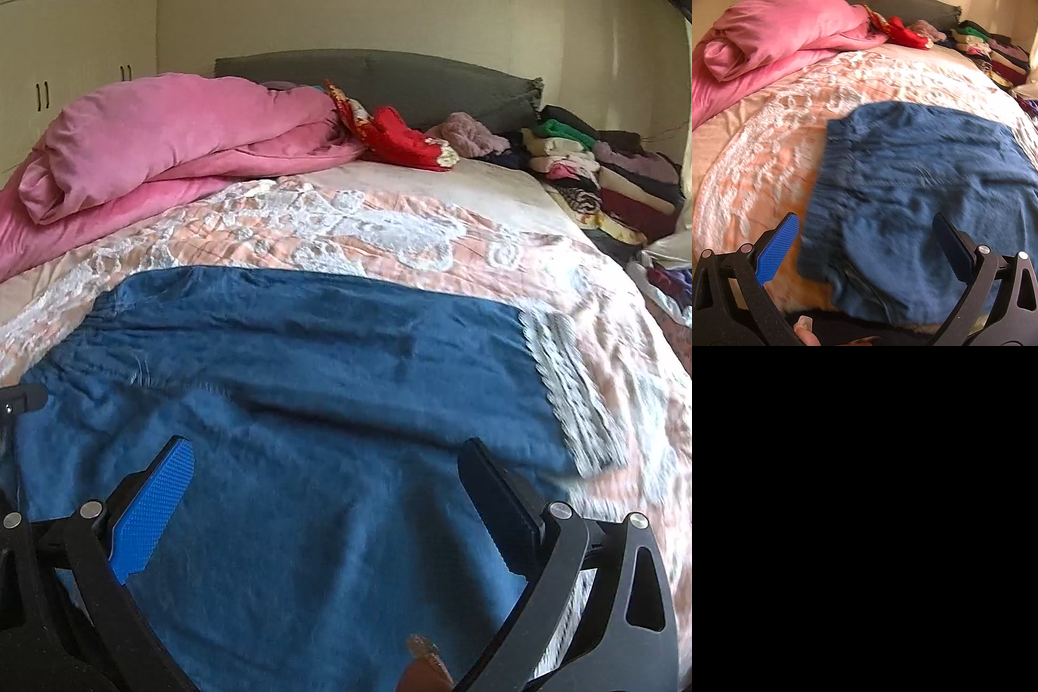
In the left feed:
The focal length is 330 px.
Of the rolled pink duvet at (159, 150) and the spot at pixel (268, 558), the one sitting further away is the rolled pink duvet at (159, 150).
The spot at pixel (188, 128) is at a depth of 425 mm.
The z-distance from the camera to the spot at pixel (124, 203) is 471 mm.
From the lens, the spot at pixel (486, 332) is about 295 mm away.
The distance between the camera and the spot at pixel (400, 88) comes out to 1450 mm.
